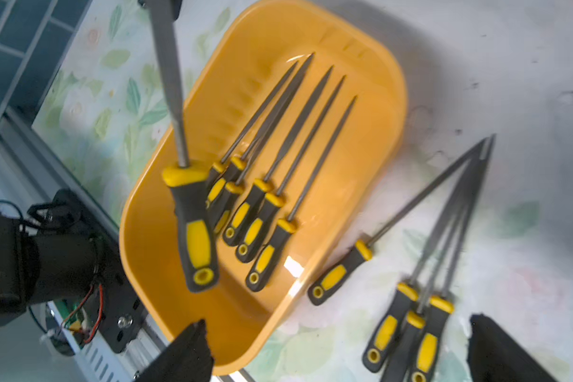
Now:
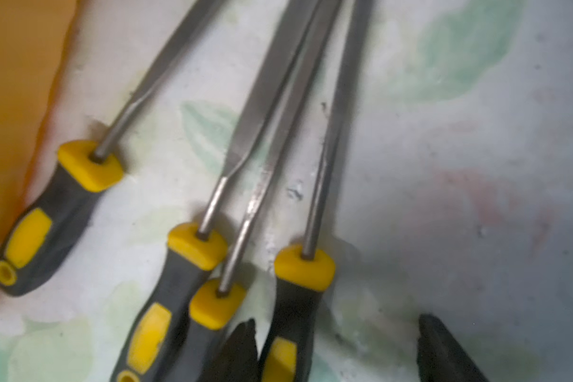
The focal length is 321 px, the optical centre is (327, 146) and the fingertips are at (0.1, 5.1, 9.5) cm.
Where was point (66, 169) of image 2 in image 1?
[358, 249]
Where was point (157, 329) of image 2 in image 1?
[390, 327]
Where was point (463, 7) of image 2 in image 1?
[517, 207]
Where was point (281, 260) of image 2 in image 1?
[433, 298]
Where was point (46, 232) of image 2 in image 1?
[342, 275]
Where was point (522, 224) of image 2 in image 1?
[550, 293]
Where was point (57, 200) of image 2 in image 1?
[351, 262]
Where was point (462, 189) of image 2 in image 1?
[522, 275]
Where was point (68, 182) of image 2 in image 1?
[357, 255]
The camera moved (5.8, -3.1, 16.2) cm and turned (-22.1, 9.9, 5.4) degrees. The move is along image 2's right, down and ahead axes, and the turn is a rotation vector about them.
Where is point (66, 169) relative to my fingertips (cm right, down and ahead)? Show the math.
Same point in image 1: (358, 249)
Lens distortion: small
Corrected for the turn = (358, 249) rotated by (22.1, -9.9, -5.4) degrees = (305, 121)
Parallax in x = 305 − 66 = 239 px
Pixels from centre = 305 − 327 = -22 px
Depth = (focal length × move right − pixels from centre × move ahead) / parallax = (321 × 5.8 − (-22) × 16.2) / 239 = (1861.8 − (-356.4)) / 239 = 2218.2 / 239 = 9.3 cm
Right of the camera = (x − centre x) × depth / focal length = (66 − 327) × 9.3 / 321 = -7.6 cm
Down from the camera = (y − centre y) × depth / focal length = (169 − 146) × 9.3 / 321 = 0.7 cm
Offset = (right, down, depth) − fingertips = (-7.6, 0.7, 9.3) − (0.1, 5.1, 9.5) = (-7.7, -4.4, -0.2) cm
Is that point where the fingertips would close? no
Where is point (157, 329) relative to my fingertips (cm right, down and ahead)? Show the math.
Same point in image 1: (390, 327)
Lens distortion: small
Corrected for the turn = (390, 327) rotated by (22.1, -9.9, -5.4) degrees = (338, 182)
Parallax in x = 338 − 157 = 181 px
Pixels from centre = 338 − 327 = 11 px
Depth = (focal length × move right − pixels from centre × move ahead) / parallax = (321 × 5.8 − 11 × 16.2) / 181 = (1861.8 − 178.2) / 181 = 1683.6 / 181 = 9.3 cm
Right of the camera ≈ -4.9 cm
Down from the camera ≈ 4.9 cm
Offset = (right, down, depth) − fingertips = (-4.9, 4.9, 9.3) − (0.1, 5.1, 9.5) = (-5.0, -0.2, -0.2) cm
Is that point where the fingertips would close? maybe
